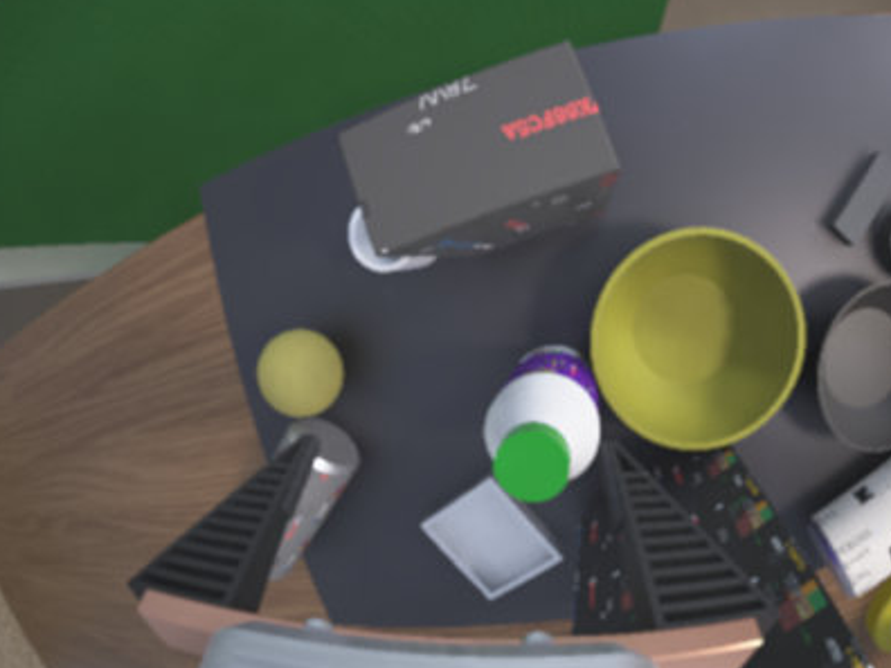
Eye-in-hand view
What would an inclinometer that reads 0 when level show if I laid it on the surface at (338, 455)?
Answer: Roughly 89°.
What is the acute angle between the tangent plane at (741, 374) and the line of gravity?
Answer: Roughly 39°.
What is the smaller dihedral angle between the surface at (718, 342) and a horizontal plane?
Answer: Roughly 0°.
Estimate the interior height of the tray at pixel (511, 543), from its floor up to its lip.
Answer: Roughly 1 cm.
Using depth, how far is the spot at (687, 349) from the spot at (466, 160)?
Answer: Roughly 20 cm.
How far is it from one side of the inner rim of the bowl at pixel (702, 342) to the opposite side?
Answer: Roughly 11 cm.
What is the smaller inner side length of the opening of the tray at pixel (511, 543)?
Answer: Roughly 6 cm.
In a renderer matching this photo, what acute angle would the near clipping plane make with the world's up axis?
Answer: Roughly 72°.
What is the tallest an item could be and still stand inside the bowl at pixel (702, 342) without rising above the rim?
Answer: Roughly 5 cm.
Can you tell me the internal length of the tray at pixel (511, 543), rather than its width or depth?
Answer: Roughly 7 cm.
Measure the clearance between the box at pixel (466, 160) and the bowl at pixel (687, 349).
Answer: Roughly 3 cm.
